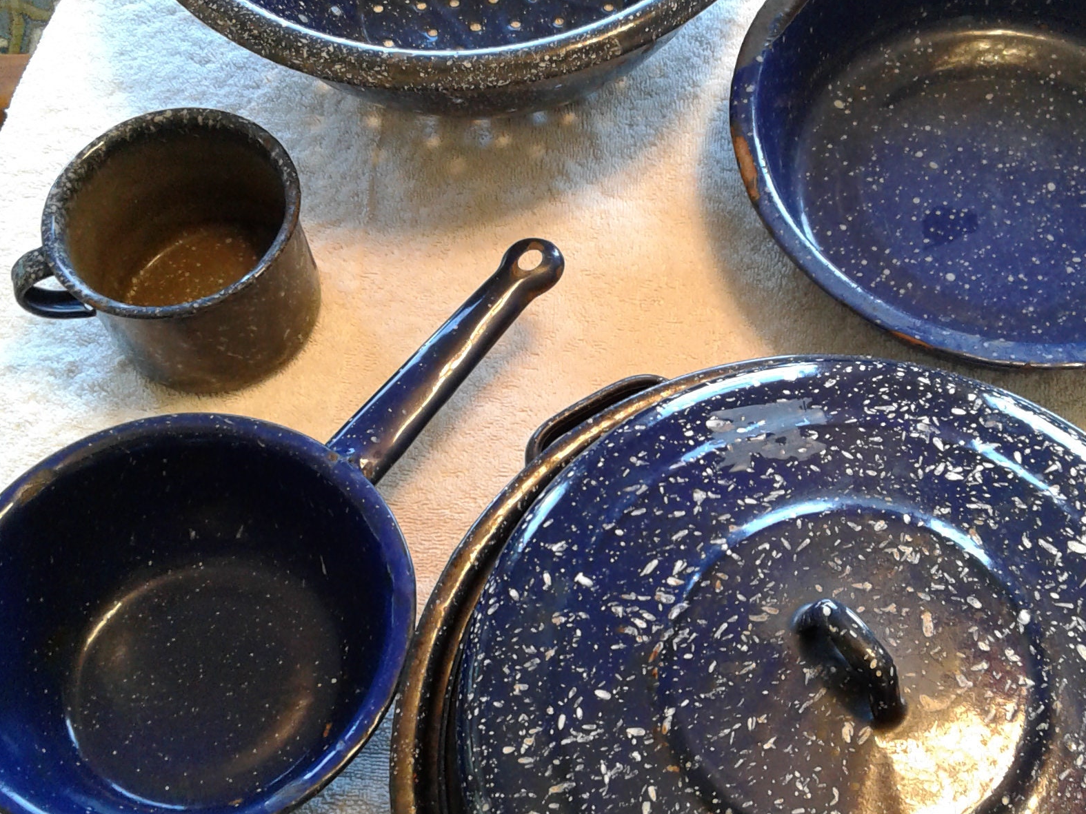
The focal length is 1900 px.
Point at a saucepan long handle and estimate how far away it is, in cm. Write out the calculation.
Pixel: (447, 359)
Edges: (352, 462), (551, 242)
Apparent span = √((551 - 352)² + (462 - 242)²) = 297 px
Physical span ≈ 11.6 cm
Depth = focal length × physical span / apparent span = 1900 × 11.6 / 297 = 74.2 cm
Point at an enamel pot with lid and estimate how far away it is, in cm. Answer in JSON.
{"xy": [848, 797], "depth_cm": 56.8}
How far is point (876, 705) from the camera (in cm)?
56.5
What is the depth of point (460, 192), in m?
0.857
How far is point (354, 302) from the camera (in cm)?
82.8
